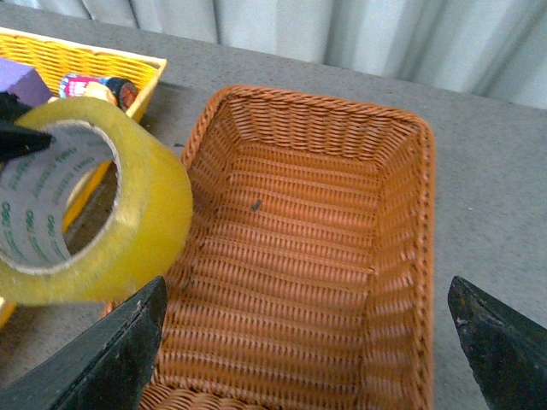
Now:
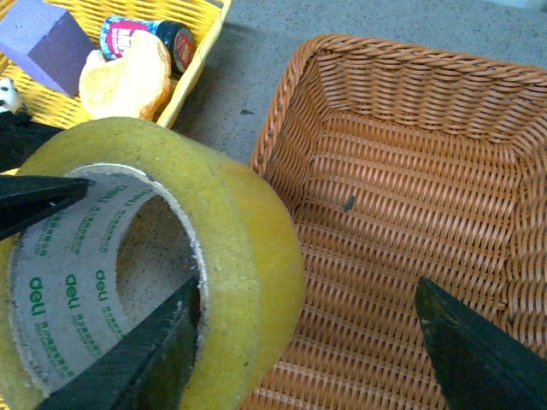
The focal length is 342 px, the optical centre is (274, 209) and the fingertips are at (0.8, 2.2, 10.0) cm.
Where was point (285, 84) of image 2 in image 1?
[203, 118]
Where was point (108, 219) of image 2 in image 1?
[61, 178]
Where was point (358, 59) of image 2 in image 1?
[258, 102]
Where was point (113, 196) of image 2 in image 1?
[66, 157]
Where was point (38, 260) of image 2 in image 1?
[9, 191]
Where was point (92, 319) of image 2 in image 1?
[43, 243]
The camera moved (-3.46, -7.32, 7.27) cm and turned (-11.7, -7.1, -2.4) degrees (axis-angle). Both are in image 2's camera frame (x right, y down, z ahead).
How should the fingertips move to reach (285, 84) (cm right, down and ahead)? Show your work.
Same point in image 1: (203, 118)
Lens distortion: small
With the camera's turn undone = (203, 118) rotated by (11.7, 7.1, 2.4) degrees = (248, 38)
Disparity in y = 38 - 84 = -46 px
Pixels from centre = 38 - 209 = -171 px
Depth = (focal length * move down - pixels from centre * move ahead) / disparity = (342 * (-7.32) - (-171) * 7.27) / (-46) = (-2503.44 - (-1243.17)) / (-46) = -1260.27 / (-46) = 27.4 cm
Right of the camera = (x - centre x) * depth / focal length = (285 - 274) * 27.4 / 342 = 0.9 cm
Down from the camera = (y - centre y) * depth / focal length = (84 - 209) * 27.4 / 342 = -10.0 cm
From the fingertips = (right, down, depth) - fingertips = (0.9, -10.0, 27.4) - (0.8, 2.2, 10.0) = (0.1, -12.2, 17.4) cm
Between the fingers? no
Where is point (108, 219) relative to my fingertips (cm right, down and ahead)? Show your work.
Same point in image 1: (61, 178)
Lens distortion: small
With the camera's turn undone = (61, 178) rotated by (11.7, 7.1, 2.4) degrees = (111, 102)
Disparity in y = 102 - 219 = -117 px
Pixels from centre = 102 - 209 = -107 px
Depth = (focal length * move down - pixels from centre * move ahead) / disparity = (342 * (-7.32) - (-107) * 7.27) / (-117) = (-2503.44 - (-777.89)) / (-117) = -1725.55 / (-117) = 14.7 cm
Right of the camera = (x - centre x) * depth / focal length = (108 - 274) * 14.7 / 342 = -7.1 cm
Down from the camera = (y - centre y) * depth / focal length = (219 - 209) * 14.7 / 342 = 0.4 cm
From the fingertips = (right, down, depth) - fingertips = (-7.1, 0.4, 14.7) - (0.8, 2.2, 10.0) = (-7.9, -1.8, 4.7) cm
Between the fingers? no
